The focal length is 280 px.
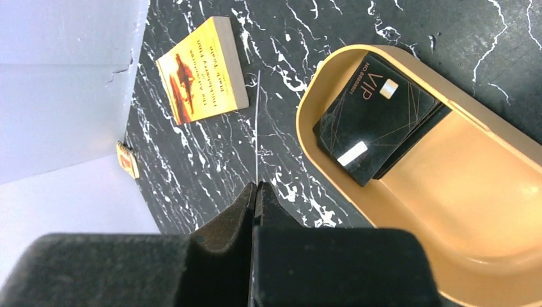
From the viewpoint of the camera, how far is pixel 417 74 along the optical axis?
159 millimetres

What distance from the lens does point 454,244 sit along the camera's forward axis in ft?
0.687

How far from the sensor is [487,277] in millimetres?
187

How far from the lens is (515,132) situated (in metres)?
0.153

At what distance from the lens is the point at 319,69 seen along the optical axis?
203mm

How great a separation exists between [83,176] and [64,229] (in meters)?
0.156

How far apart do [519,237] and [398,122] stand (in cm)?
10.9

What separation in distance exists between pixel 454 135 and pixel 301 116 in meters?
0.111

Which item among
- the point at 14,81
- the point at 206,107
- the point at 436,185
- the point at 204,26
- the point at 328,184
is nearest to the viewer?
the point at 436,185

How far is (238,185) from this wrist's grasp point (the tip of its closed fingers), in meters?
0.267

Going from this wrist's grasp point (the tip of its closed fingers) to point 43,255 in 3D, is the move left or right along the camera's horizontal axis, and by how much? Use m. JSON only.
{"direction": "left", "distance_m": 0.018}

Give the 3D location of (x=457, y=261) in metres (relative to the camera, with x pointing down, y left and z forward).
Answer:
(0.078, -0.137, 0.202)

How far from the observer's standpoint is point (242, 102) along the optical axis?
33.1 centimetres

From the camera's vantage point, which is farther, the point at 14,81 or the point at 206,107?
the point at 14,81

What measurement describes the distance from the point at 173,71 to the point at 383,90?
32.6 centimetres

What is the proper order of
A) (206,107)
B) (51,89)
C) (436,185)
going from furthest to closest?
(51,89) > (206,107) > (436,185)

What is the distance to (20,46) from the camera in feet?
1.418

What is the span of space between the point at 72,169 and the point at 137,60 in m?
0.457

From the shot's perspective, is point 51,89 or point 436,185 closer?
point 436,185

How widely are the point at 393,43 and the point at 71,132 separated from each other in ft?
2.432

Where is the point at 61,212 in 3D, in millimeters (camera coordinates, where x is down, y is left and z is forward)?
(148, 562, 732)

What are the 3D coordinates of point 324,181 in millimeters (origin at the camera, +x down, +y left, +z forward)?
(27, -55, 289)

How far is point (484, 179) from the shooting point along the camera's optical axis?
0.185 meters

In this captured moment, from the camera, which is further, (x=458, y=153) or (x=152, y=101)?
(x=152, y=101)

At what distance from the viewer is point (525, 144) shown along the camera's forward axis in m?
0.145

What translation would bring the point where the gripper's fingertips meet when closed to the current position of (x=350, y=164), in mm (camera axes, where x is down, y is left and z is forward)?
(-11, -71, 73)

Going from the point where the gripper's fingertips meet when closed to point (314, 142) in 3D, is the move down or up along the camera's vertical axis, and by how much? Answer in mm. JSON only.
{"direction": "up", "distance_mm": 30}
